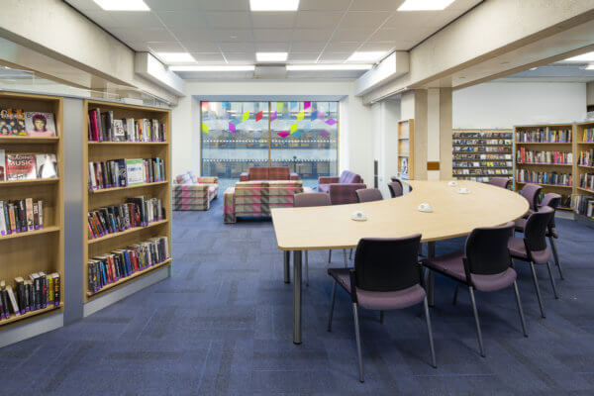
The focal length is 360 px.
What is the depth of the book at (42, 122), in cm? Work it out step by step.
Edge pixels: (25, 124), (56, 124)
Physical span ~ 23.9 cm
Apparent span = 56 - 25 = 31 px
Depth = focal length * physical span / apparent span = 360 * 23.9 / 31 = 277.5 cm
